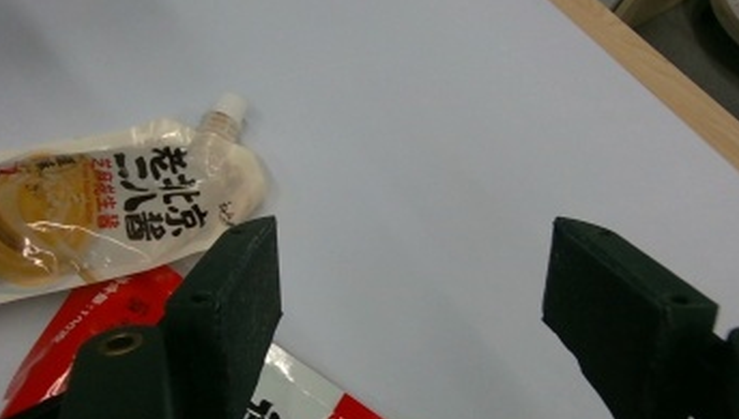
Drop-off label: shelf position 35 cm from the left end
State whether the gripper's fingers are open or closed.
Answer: Open
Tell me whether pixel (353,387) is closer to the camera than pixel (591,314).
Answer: no
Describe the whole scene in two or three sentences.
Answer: Two dark gripper fingers reach in over a pale surface with a light wooden edge at the upper right. On the left lies a spouted pouch with Chinese writing and a picture of brown sauce, and below it is a red and white packet partly hidden by a gripper finger.
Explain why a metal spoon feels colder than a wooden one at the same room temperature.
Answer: Metal conducts heat away from your skin faster than wood does.
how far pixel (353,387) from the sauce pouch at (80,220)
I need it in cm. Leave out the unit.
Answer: 13.9
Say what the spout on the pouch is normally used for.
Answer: Squeezing or pouring out the contents
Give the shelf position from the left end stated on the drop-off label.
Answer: 35 cm
